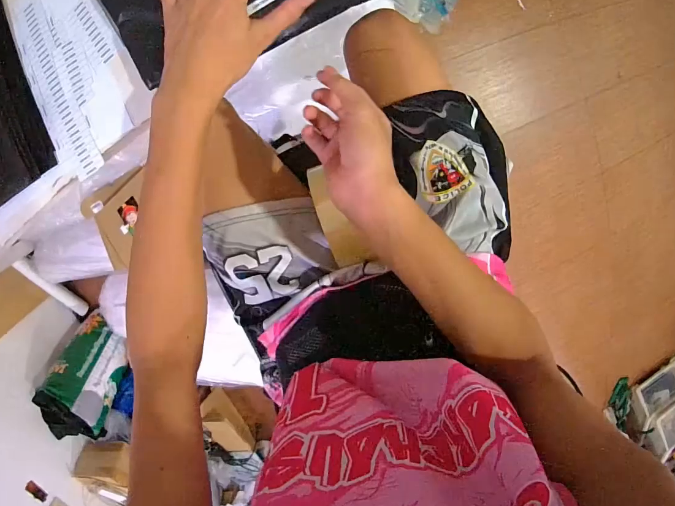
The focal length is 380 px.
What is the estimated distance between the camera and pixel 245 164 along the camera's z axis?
0.425m

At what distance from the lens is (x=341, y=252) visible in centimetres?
41.5

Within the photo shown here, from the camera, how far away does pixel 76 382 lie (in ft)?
3.512

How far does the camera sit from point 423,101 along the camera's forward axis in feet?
1.197

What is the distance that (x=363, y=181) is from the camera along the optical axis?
0.291 meters

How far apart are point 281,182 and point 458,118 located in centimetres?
22.4

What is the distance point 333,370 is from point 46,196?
0.388m

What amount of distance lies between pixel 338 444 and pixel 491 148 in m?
0.361

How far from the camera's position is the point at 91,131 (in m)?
0.317

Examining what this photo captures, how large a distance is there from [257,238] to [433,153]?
8.62 inches

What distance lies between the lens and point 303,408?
0.285 meters

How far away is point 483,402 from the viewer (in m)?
0.223

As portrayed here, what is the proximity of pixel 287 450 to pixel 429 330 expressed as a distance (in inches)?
6.82

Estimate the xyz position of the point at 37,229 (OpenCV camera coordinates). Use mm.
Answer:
(-1139, -71, 1105)

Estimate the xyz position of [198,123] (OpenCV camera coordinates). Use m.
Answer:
(-0.104, -0.098, 0.258)

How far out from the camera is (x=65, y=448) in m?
1.058

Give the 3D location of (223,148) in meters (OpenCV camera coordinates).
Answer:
(-0.133, -0.122, 0.415)
